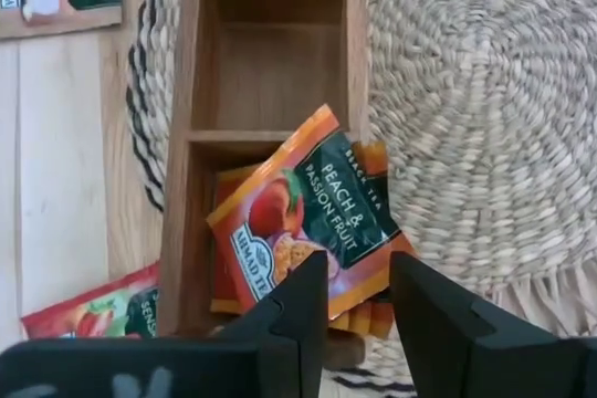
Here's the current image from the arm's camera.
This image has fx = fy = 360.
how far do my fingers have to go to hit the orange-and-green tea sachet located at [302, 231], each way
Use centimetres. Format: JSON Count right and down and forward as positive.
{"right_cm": -1.8, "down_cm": -0.1, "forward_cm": 1.9}

